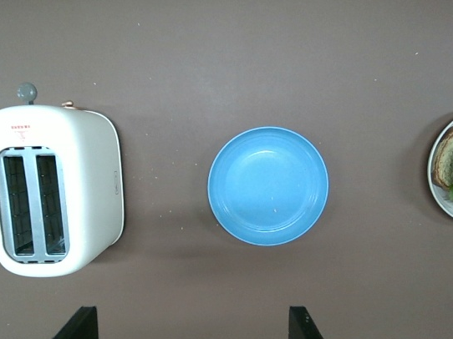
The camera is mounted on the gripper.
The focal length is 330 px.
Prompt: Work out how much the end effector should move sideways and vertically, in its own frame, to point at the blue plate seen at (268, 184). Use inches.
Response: 4.0 right; 1.5 up

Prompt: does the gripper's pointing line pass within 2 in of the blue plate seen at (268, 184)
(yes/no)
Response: No

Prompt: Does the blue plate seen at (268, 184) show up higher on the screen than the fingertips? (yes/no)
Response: Yes

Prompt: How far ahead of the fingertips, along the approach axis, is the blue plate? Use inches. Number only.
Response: 15.4

